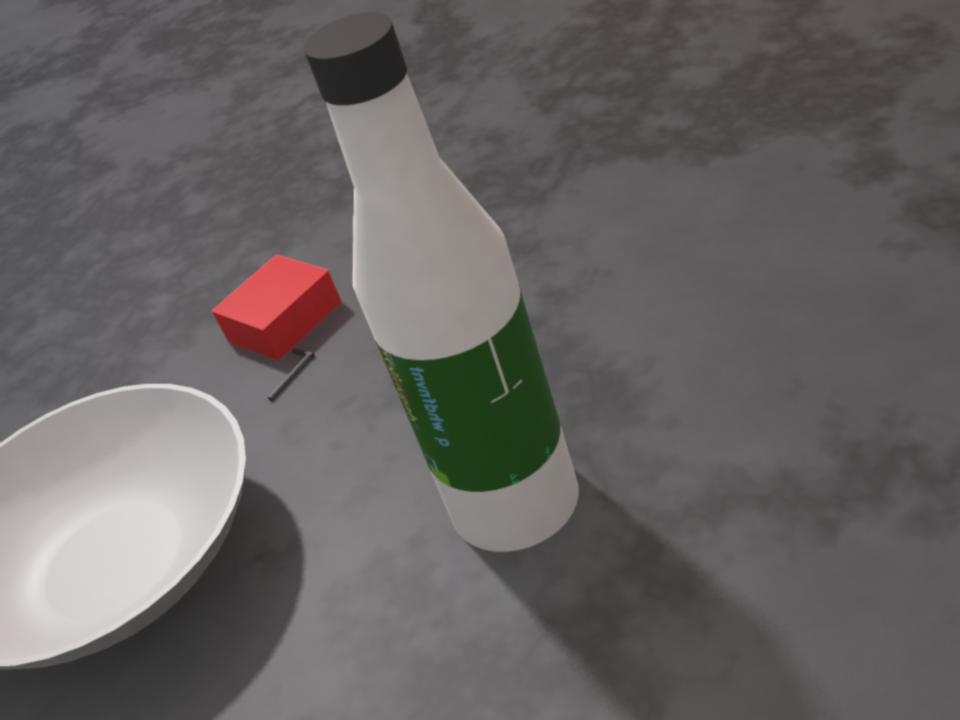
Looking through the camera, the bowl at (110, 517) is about 562 mm away.
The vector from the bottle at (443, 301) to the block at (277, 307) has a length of 252 mm.
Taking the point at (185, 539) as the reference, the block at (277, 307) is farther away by 90 mm.
